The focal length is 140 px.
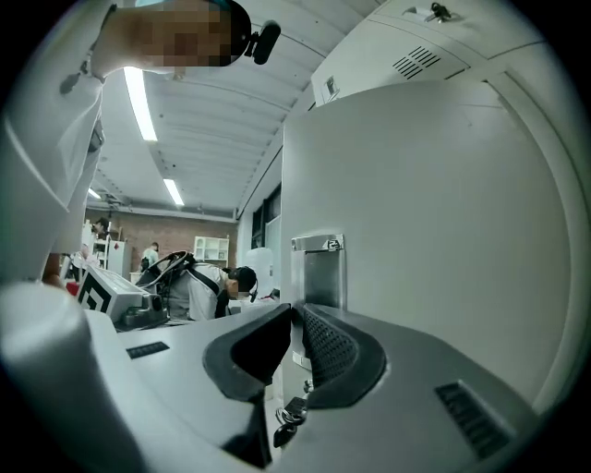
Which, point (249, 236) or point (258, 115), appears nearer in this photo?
point (258, 115)

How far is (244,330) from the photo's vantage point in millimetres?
65

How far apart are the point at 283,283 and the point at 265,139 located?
2.180m

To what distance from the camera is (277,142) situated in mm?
1674

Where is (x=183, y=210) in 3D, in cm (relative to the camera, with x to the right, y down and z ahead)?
(-324.9, -74.5, 336.0)

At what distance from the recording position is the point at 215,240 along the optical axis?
12.756 feet

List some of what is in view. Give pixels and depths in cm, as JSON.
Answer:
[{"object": "metal latch plate", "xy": [319, 268], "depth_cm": 10.6}]

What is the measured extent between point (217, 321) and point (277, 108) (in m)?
1.947

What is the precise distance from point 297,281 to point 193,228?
4.625 meters

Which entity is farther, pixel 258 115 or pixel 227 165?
pixel 227 165

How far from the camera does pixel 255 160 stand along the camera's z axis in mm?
2138

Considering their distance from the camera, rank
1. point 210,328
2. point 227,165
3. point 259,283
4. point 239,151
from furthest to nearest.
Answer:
point 227,165
point 239,151
point 259,283
point 210,328

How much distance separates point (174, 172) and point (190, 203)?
60.58 inches

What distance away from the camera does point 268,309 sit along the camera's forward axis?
9.4cm

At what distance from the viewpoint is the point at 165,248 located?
3137mm

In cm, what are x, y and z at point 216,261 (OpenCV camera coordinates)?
(-238.7, 78.4, 384.1)

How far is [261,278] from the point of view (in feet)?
3.915

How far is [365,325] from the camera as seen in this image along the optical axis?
69mm
